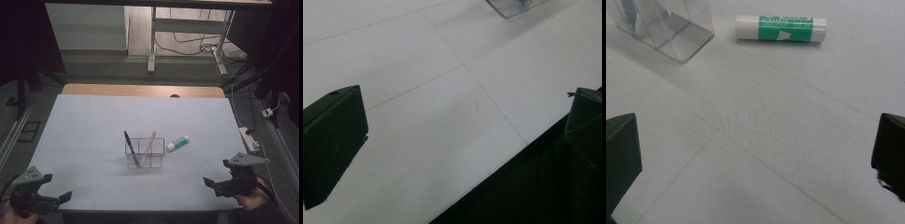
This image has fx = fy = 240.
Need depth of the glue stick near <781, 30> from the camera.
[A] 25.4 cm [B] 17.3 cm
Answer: A
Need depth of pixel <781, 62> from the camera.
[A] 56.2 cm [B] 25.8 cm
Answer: B
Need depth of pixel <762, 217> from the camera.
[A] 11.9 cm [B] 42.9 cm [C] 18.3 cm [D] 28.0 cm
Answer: C
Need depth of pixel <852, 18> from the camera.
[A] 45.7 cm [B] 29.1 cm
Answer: B
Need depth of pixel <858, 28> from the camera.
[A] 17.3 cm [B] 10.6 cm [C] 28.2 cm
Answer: C
